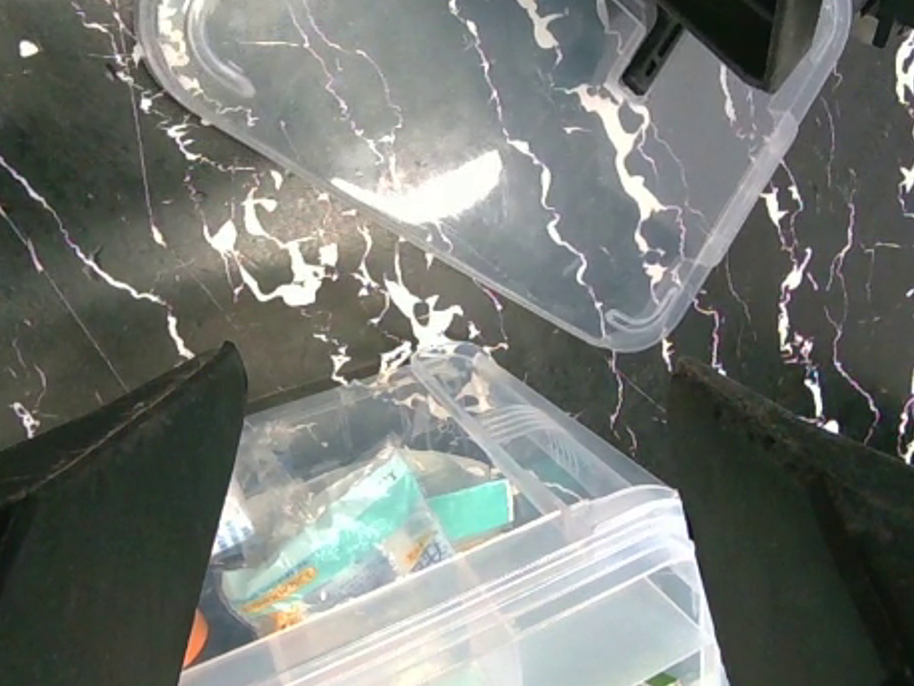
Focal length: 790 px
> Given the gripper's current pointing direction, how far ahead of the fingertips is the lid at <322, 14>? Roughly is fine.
0.13 metres
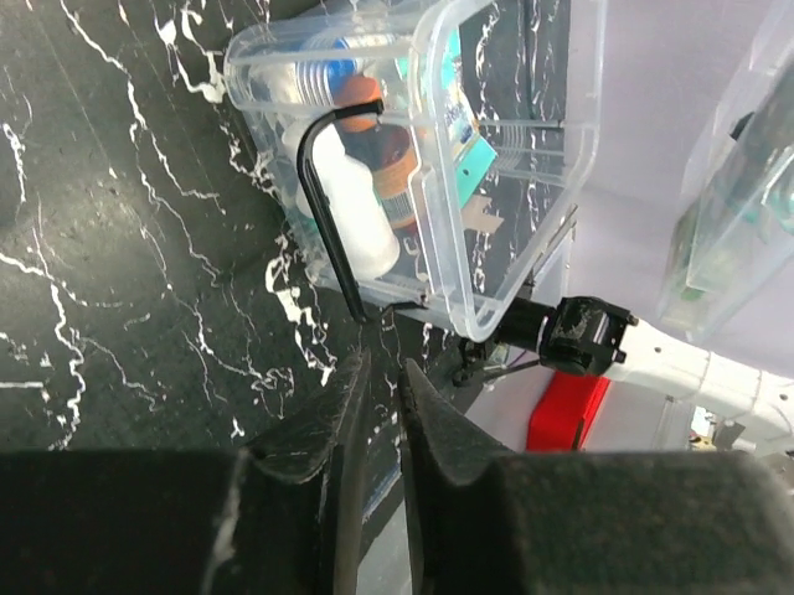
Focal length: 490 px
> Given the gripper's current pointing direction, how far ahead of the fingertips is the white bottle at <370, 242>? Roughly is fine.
0.13 metres
